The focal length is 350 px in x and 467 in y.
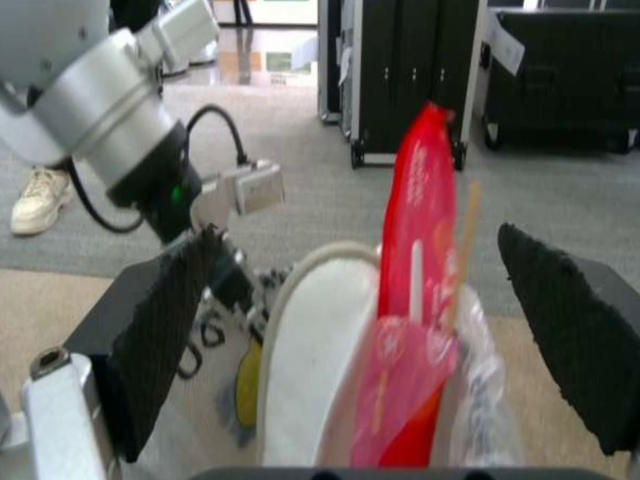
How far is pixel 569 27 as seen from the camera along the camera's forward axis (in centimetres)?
134.8

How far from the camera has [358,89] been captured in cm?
143.9

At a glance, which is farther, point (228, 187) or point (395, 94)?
point (395, 94)

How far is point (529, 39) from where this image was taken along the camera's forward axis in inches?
53.74

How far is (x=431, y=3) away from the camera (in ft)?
4.30

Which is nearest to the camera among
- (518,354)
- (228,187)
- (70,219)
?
(228,187)

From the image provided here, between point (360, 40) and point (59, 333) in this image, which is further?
point (360, 40)

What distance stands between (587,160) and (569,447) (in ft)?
4.71

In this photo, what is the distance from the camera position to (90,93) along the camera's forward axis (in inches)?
9.89

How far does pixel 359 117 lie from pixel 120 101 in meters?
1.31

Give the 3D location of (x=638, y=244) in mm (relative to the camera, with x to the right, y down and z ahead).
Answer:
(1036, 11, 1091)

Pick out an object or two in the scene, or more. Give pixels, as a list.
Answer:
- thin wooden stick (468, 230)

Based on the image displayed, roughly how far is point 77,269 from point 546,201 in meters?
1.65

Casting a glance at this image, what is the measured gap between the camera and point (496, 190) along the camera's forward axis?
137.3 cm

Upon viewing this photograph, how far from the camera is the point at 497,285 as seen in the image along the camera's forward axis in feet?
3.11

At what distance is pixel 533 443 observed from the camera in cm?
60.9

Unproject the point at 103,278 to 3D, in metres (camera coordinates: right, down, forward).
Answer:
(-0.637, 0.085, 1.040)

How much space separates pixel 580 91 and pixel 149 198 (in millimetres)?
1772
